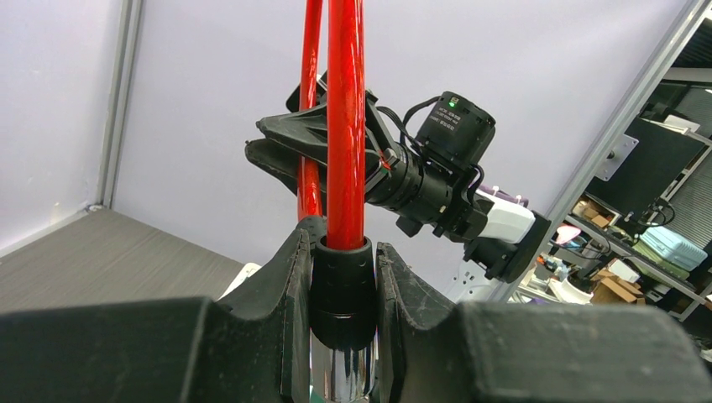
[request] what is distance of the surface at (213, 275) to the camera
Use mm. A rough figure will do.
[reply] 831 mm
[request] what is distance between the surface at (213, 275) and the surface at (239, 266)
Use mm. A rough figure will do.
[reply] 76 mm
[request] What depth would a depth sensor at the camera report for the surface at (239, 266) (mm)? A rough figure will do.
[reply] 895 mm
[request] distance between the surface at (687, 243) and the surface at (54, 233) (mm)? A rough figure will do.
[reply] 4790 mm
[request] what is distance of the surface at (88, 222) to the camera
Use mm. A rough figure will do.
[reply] 829 mm
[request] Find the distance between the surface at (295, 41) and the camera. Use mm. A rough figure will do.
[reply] 763 mm
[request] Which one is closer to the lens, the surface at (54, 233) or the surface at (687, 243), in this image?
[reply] The surface at (54, 233)
